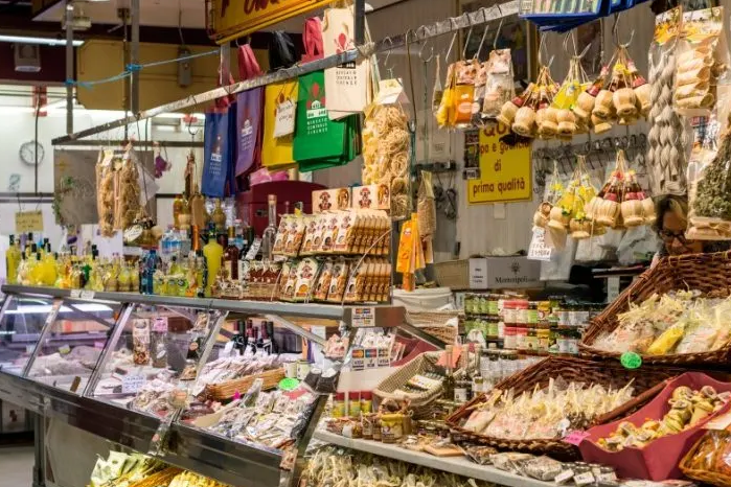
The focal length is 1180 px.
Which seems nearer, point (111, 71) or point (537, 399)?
point (537, 399)

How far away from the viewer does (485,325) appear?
16.8ft

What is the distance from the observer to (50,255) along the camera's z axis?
8.54 m

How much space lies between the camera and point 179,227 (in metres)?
6.91

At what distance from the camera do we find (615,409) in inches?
131

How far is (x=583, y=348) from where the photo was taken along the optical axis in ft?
11.9

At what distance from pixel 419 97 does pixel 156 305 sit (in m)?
3.19

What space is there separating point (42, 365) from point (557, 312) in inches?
171

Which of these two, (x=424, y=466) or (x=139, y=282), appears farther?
(x=139, y=282)

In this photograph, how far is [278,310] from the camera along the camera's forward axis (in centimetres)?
489

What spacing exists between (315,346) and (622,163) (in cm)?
217

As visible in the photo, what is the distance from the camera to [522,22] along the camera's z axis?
8473 millimetres

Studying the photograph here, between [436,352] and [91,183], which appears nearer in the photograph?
[436,352]

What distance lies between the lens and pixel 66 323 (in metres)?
8.11

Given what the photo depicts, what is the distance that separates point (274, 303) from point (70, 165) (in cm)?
389

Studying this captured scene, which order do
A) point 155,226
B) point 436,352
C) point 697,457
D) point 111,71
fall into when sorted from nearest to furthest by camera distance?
point 697,457, point 436,352, point 155,226, point 111,71

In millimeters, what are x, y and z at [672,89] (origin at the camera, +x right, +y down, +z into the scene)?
(854, -428, 3267)

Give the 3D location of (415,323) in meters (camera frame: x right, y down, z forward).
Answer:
(0.21, 0.33, 4.85)

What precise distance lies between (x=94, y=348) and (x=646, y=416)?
5319 mm

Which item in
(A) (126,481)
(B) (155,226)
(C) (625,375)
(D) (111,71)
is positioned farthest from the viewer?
(D) (111,71)

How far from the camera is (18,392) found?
7.73m

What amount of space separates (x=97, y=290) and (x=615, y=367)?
14.6ft

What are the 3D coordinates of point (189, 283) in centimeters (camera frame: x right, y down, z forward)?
(-92, 21, 620)
